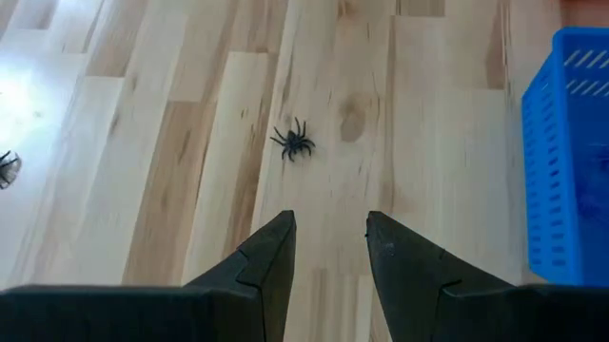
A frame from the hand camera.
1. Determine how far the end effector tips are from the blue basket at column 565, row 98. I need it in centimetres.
~15.6 cm
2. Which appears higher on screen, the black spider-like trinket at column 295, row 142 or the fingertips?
The black spider-like trinket at column 295, row 142
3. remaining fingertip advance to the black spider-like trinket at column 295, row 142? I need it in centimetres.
~13.0 cm
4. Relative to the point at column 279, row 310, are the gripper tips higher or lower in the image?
Higher
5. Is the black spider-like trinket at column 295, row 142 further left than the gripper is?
Yes
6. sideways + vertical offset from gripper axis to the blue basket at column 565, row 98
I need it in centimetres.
13.2 cm right / 3.7 cm up
